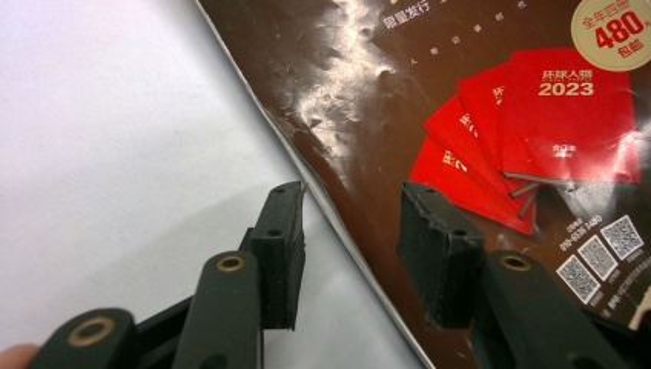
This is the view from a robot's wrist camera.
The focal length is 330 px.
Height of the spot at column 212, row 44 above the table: 0.0 cm
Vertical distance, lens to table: 11.8 cm
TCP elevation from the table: 2.3 cm
